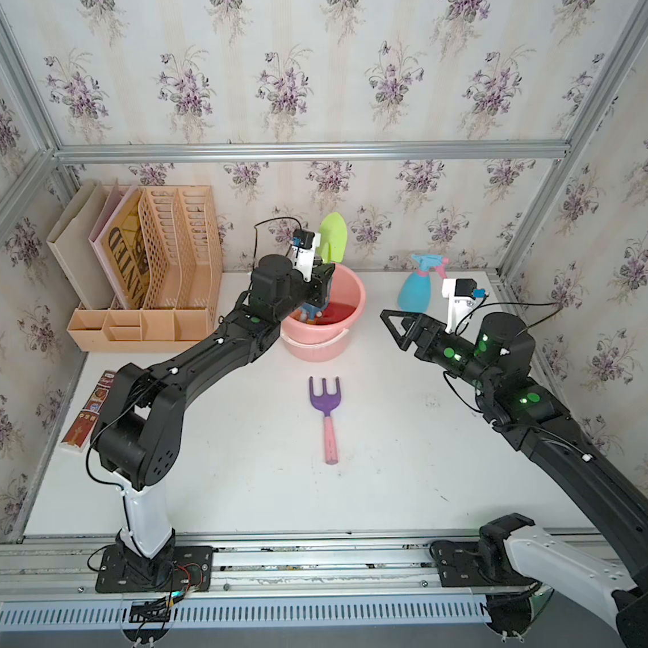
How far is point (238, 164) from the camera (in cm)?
103.0
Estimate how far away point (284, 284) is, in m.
0.68
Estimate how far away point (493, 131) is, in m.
0.96
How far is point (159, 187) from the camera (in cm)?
105.2
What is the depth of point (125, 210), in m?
0.97
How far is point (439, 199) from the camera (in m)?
1.11
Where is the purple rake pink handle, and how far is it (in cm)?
(327, 401), 95.4 cm
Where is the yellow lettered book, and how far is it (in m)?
(120, 245), 0.949 m
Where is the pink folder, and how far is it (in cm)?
(117, 200), 95.0 cm
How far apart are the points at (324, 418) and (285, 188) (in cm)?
58.6
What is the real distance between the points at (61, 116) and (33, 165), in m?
0.13
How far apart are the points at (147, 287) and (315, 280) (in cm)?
52.3
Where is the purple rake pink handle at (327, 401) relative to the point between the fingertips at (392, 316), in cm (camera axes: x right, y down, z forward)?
-9.8, 19.9, 22.0
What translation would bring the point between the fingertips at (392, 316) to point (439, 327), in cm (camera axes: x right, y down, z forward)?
4.8, 1.6, -10.0
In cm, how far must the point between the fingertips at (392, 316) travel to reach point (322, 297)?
13.2
